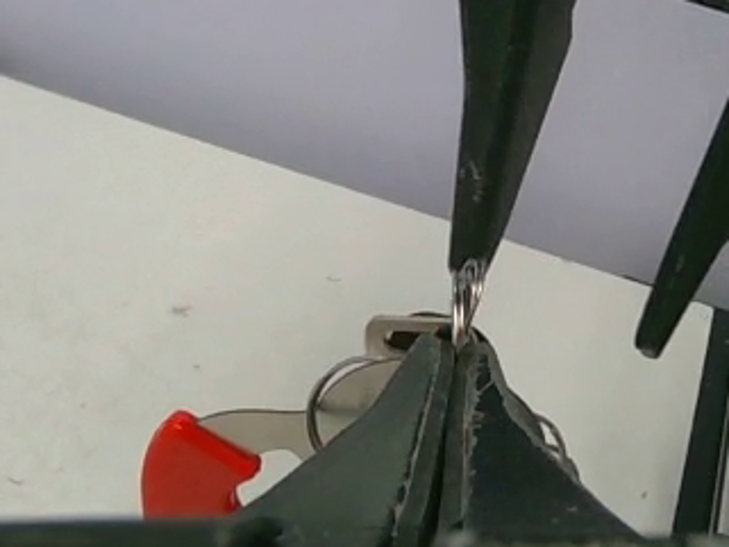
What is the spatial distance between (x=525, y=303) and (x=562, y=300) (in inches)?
1.04

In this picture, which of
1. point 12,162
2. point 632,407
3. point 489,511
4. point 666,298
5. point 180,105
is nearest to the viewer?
point 489,511

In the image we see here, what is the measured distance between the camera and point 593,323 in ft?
1.95

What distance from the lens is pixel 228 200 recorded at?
0.67 meters

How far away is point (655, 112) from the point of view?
2.016 feet

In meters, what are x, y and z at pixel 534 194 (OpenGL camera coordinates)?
(0.135, 0.063, -0.693)

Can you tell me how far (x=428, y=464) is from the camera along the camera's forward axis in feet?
0.30

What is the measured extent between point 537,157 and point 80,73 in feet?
1.36

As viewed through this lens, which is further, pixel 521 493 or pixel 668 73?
pixel 668 73

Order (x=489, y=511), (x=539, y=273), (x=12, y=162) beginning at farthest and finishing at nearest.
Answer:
(x=12, y=162), (x=539, y=273), (x=489, y=511)

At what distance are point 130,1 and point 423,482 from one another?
2.414 ft

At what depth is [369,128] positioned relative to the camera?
28.38 inches

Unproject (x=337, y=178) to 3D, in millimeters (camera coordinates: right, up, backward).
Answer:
(-21, 80, -760)

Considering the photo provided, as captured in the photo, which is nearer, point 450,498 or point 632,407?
point 450,498

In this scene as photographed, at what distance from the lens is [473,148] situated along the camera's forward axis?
0.16m

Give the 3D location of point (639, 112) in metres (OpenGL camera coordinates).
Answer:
(0.197, 0.116, -0.620)

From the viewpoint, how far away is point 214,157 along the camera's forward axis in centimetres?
71.7

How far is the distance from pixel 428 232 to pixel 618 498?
25.7 cm

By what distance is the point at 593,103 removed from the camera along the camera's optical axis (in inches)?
24.89

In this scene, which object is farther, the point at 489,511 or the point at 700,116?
the point at 700,116

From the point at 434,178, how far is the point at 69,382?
32.8 centimetres

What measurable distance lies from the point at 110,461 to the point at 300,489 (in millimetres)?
414

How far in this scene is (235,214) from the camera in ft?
2.16
